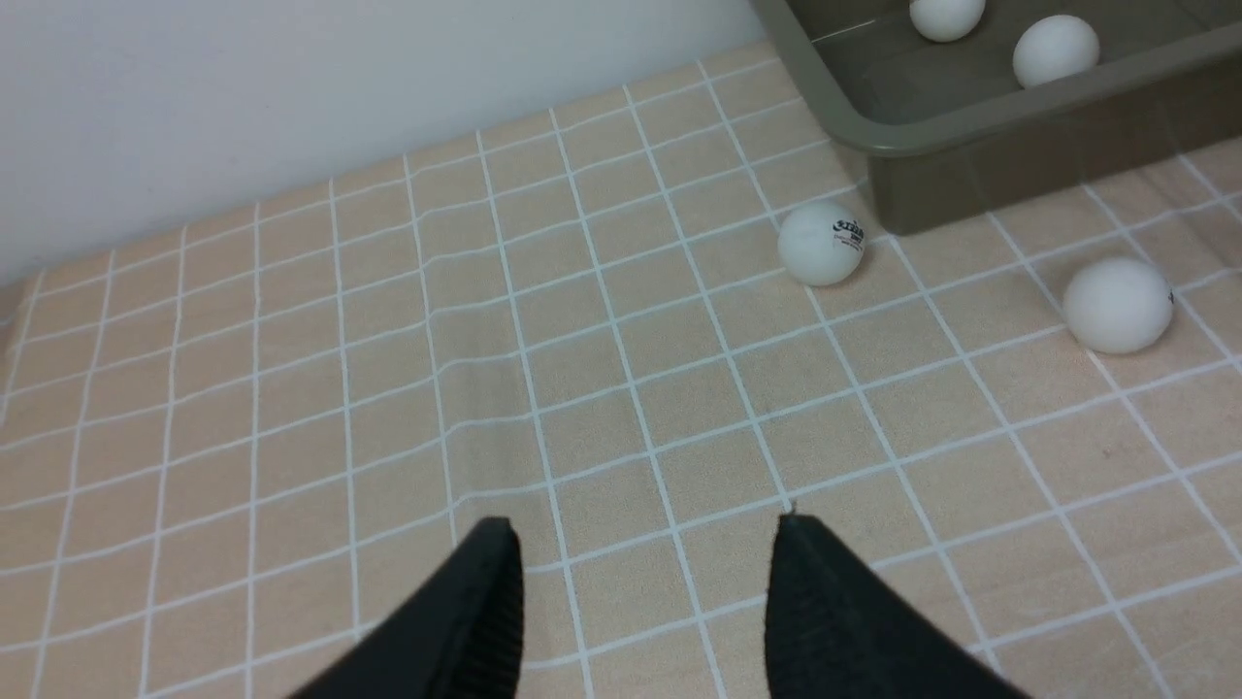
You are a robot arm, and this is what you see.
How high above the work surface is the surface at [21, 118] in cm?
8.7
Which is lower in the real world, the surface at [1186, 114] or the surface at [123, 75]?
surface at [1186, 114]
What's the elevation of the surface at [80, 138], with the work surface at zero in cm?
6.5
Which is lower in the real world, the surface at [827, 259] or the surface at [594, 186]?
surface at [594, 186]
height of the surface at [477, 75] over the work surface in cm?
2.9
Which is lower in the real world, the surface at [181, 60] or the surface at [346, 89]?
surface at [346, 89]
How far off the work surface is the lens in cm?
33.3
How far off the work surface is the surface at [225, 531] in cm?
0.0
